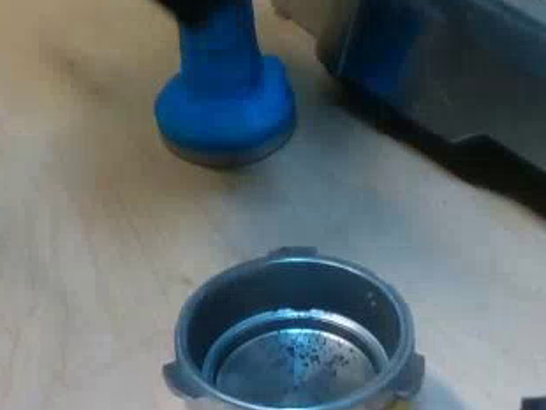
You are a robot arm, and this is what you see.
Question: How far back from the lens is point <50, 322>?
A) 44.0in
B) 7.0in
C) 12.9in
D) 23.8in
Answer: C)

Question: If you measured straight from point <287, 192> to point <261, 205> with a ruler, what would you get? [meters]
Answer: 0.011m

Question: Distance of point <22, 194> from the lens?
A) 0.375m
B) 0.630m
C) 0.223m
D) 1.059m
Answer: A)

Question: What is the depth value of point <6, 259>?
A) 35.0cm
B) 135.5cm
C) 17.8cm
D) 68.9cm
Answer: A)

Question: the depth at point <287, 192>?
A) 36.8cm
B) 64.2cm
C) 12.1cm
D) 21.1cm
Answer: A)

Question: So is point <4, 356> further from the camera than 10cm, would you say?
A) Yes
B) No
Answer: A)

